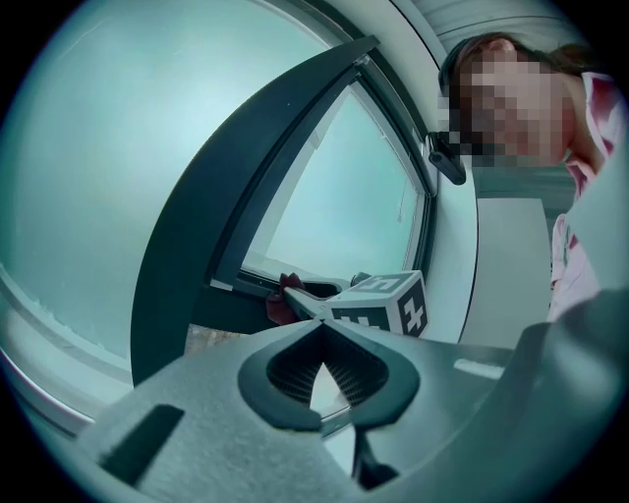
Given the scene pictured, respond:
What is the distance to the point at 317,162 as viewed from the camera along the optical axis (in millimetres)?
368

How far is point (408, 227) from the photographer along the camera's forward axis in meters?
0.760

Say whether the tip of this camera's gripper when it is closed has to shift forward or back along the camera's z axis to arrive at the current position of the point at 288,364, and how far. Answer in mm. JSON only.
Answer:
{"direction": "back", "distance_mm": 41}

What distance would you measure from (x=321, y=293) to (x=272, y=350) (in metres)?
0.181

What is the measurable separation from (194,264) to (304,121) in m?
0.309

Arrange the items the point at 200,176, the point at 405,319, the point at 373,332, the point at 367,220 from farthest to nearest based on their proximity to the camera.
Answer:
the point at 367,220 > the point at 200,176 > the point at 405,319 > the point at 373,332

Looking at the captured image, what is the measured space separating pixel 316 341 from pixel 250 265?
0.803 feet

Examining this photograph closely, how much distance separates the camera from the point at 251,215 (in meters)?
0.206

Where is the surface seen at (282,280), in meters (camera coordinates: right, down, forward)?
(-0.062, 0.054, 0.251)

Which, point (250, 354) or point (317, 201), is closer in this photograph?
point (250, 354)

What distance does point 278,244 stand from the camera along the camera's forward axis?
328 mm

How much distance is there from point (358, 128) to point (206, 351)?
0.674 metres

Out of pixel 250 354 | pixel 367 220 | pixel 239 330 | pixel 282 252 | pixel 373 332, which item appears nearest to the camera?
pixel 250 354

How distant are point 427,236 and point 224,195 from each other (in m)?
0.940

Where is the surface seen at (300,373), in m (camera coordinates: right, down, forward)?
(-0.012, 0.080, 0.078)

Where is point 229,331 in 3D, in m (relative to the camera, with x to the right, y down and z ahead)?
(-0.151, 0.140, 0.211)

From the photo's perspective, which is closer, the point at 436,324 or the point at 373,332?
the point at 373,332

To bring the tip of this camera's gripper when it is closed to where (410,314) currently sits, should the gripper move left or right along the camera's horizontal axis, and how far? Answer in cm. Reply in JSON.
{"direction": "right", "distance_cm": 7.1}

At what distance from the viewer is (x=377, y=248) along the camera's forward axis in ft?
1.873

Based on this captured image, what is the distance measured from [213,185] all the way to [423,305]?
265 millimetres

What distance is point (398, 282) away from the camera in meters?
0.124

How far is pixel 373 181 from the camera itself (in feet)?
1.716

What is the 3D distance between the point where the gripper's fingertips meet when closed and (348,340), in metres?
0.033

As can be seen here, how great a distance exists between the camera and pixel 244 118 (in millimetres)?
153

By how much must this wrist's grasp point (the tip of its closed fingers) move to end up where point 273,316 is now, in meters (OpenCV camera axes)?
(-0.081, 0.057, 0.114)

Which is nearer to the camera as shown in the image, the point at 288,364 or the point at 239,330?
the point at 288,364

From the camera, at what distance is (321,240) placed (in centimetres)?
40.0
